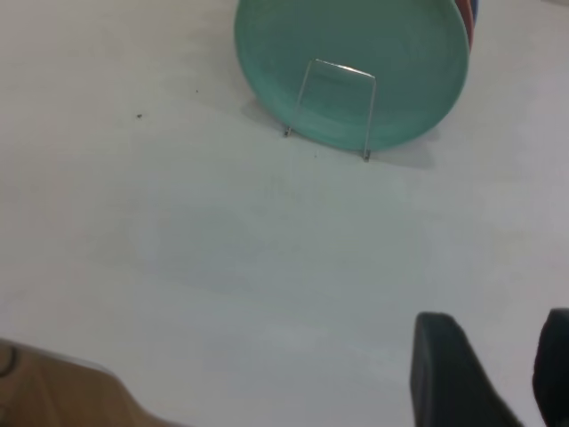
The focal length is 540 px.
how far away is the point at (422, 250) from the camera in this shot
(A) 19.2 inches (B) 27.3 inches (C) 13.5 inches
(A)
Out of the point at (454, 283) and the point at (17, 91), which is closer in?
(A) the point at (17, 91) (B) the point at (454, 283)
(B)
Tell me which of the point at (67, 47) and the point at (323, 21) sits nearer to the lens.
(A) the point at (323, 21) (B) the point at (67, 47)
(A)
Distance from camera to the point at (450, 140): does it exceed 51 inches?
(A) No (B) Yes
(A)
What's the depth of the point at (18, 135) in this frame?
(A) 10.7 inches (B) 20.6 inches
(B)
Estimate the distance that separates the point at (323, 21) and the point at (18, 135).
(A) 3.0 inches (B) 12.1 inches (C) 6.1 inches
(B)
